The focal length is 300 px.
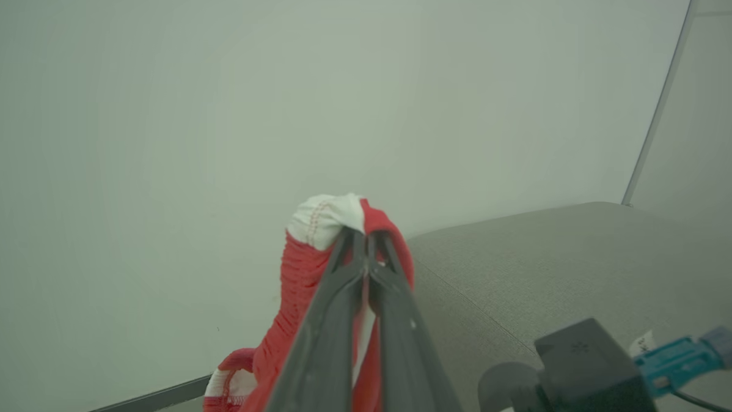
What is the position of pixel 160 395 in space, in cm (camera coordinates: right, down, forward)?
(-43.5, 40.2, 57.5)

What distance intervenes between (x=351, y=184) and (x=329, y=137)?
0.117 m

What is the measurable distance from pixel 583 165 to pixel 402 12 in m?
1.025

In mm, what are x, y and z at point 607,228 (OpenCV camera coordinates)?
(689, 63, 822)

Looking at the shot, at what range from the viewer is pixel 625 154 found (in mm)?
1326

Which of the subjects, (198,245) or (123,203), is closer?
(123,203)

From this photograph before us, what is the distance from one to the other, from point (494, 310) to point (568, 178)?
0.912 metres

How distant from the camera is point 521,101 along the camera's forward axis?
0.848 meters

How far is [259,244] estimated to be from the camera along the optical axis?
1.951ft

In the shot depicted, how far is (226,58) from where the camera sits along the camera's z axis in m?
0.468

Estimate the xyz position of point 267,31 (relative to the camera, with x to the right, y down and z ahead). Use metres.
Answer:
(-0.162, -0.290, 0.486)

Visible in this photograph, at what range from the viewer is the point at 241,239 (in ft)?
1.876

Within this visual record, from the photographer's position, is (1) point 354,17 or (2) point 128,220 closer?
(2) point 128,220

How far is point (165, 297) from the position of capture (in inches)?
20.86

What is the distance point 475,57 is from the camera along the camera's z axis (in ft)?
2.347

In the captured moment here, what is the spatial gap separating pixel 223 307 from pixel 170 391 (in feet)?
0.721

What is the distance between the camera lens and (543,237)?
747 millimetres

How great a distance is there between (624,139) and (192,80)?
1.627m

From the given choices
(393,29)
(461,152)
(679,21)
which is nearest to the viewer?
(393,29)

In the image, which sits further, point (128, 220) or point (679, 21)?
point (679, 21)

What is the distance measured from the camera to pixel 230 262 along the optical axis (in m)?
0.575

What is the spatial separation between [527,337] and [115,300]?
697 mm

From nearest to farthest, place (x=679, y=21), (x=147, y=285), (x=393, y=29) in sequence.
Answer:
(x=147, y=285)
(x=393, y=29)
(x=679, y=21)
